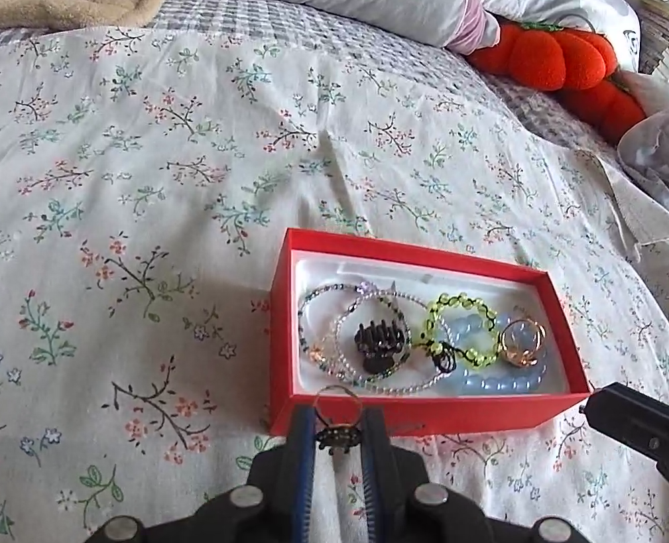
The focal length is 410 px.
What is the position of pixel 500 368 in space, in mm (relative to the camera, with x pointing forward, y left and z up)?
(215, -95, -54)

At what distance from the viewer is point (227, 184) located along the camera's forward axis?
11.71 inches

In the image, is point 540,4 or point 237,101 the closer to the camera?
point 237,101

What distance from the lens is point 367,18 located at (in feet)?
2.071

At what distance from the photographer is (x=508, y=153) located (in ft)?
1.539

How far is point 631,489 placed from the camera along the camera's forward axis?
230mm

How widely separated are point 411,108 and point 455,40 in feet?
1.244

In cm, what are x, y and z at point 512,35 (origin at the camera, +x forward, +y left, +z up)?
(69.1, -36.5, 50.3)

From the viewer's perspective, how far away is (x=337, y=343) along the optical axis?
0.198 metres

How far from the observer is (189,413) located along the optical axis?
0.614ft

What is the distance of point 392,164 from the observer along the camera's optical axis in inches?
15.71

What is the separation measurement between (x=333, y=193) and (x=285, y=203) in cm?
4.9

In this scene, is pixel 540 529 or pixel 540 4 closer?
pixel 540 529

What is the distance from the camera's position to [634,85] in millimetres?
690

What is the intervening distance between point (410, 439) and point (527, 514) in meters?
0.094

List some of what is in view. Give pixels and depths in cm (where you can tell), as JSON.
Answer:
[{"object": "ring", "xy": [338, 429]}, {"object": "red box", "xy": [421, 416], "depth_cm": 18.4}]

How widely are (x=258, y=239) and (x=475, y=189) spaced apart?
270 millimetres

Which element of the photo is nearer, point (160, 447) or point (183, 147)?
point (160, 447)
